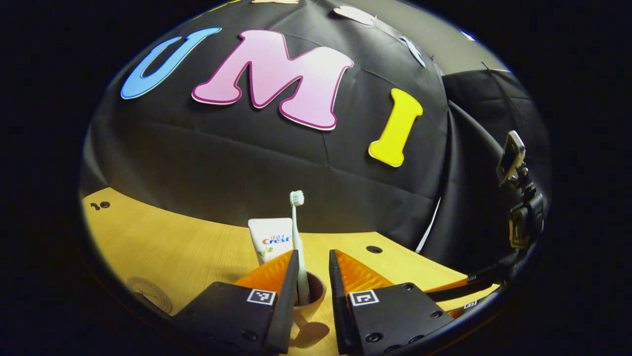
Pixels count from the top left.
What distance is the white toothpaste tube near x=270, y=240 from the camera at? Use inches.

5.4 inches

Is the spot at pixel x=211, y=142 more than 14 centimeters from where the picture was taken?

yes

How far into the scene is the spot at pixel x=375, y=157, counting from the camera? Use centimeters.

46.6 centimeters

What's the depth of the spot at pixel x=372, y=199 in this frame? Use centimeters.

49.7 centimeters

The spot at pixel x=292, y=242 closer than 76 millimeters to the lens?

no

